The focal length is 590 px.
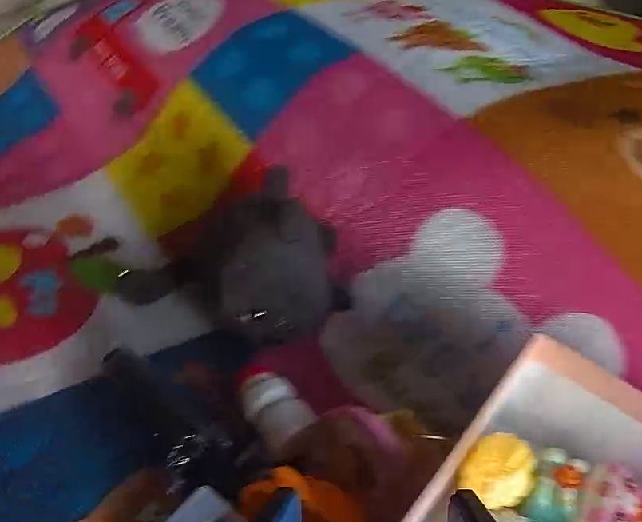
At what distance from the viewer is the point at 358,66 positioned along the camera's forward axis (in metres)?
0.365

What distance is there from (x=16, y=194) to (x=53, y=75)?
0.147m

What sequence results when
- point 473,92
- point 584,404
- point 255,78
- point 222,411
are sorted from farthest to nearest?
point 255,78, point 473,92, point 222,411, point 584,404

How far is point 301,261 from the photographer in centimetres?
28.9

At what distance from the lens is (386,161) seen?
1.096ft

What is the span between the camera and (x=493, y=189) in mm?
304

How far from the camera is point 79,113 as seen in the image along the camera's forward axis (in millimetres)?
471

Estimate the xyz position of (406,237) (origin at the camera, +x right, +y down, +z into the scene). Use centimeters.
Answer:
(4.6, -1.4, 32.5)

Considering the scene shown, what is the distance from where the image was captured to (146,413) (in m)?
0.260

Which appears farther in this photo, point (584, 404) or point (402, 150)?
point (402, 150)

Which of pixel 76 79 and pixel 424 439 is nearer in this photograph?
pixel 424 439

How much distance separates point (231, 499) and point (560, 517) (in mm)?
140

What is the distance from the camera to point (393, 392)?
1.022 feet

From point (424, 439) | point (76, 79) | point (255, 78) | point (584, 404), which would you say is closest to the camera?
point (424, 439)

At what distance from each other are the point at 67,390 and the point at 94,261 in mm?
105

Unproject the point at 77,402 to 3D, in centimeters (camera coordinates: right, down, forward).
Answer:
(-12.2, 6.6, 27.2)

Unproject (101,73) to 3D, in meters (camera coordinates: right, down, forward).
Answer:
(-0.188, -0.166, 0.471)

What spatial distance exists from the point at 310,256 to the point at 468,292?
8.6 cm

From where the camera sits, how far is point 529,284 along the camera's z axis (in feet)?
0.966

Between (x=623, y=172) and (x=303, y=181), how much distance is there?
0.602 ft

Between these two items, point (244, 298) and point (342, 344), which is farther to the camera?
point (342, 344)

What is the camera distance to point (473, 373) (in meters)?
0.308

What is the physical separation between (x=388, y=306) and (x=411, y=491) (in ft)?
0.430
